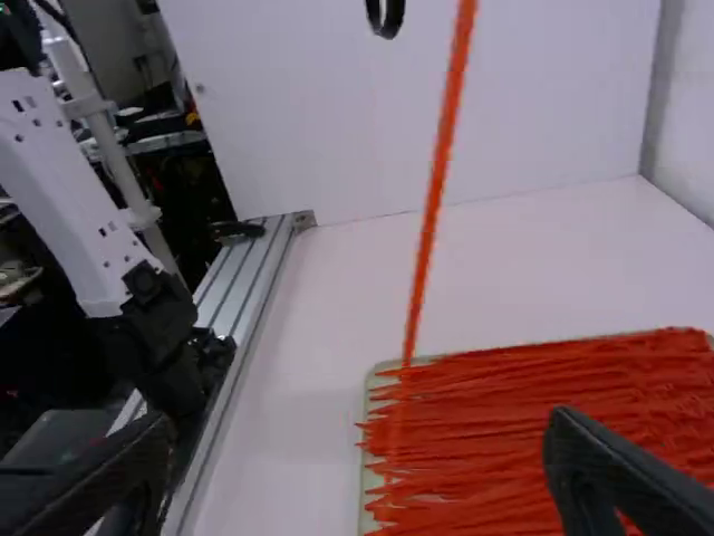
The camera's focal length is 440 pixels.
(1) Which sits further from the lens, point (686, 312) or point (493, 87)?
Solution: Point (493, 87)
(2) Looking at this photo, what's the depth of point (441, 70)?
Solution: Around 715 millimetres
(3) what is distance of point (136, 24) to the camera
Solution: Around 1536 millimetres
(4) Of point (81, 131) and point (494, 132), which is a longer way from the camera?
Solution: Point (81, 131)
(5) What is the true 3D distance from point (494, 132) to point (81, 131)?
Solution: Around 1571 millimetres
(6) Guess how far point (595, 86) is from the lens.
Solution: Around 721 millimetres
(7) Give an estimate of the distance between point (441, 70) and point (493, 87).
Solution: Around 93 millimetres
